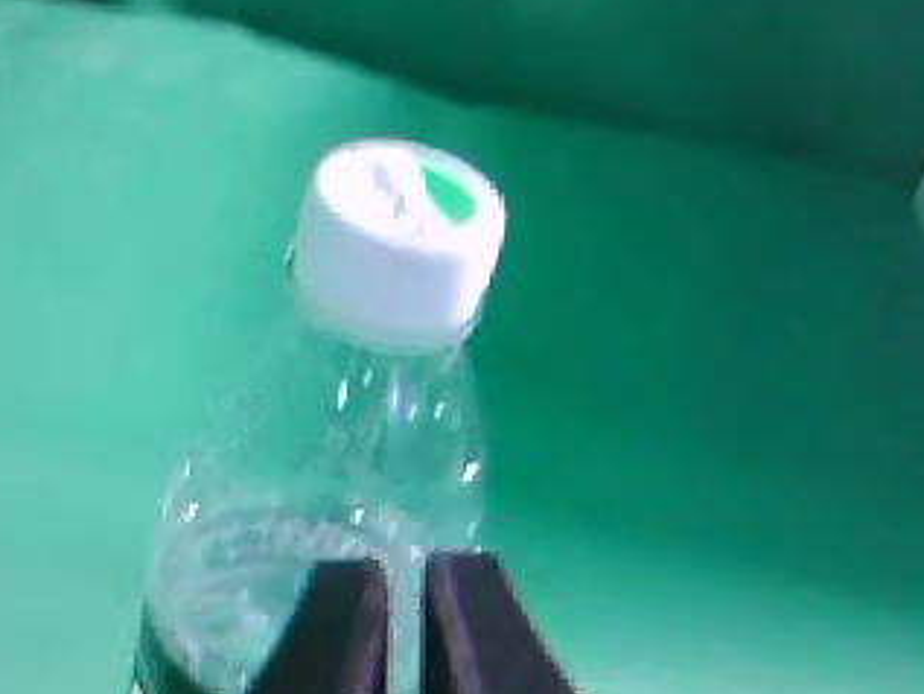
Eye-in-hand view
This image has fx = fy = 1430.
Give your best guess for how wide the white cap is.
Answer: 1.3 inches
